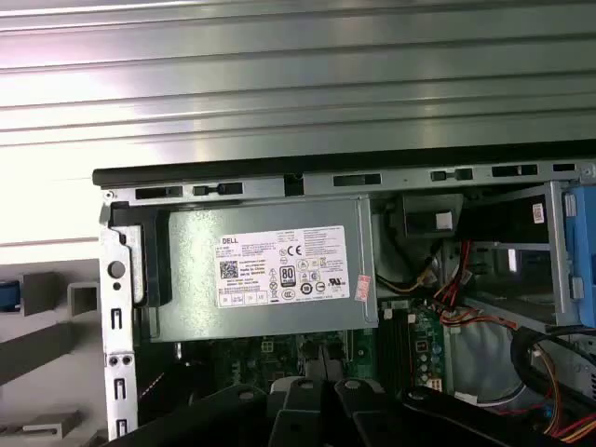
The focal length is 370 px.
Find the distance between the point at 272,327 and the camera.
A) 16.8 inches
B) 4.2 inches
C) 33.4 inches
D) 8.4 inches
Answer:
D)
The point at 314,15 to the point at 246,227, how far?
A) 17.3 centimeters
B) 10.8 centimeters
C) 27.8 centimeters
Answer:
C)
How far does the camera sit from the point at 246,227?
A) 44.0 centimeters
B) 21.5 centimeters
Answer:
B)
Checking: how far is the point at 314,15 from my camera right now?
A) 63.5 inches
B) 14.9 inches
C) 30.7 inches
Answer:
B)
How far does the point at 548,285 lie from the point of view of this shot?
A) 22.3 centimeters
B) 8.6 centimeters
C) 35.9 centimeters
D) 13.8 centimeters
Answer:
C)
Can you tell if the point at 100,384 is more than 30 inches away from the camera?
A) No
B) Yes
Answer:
A)
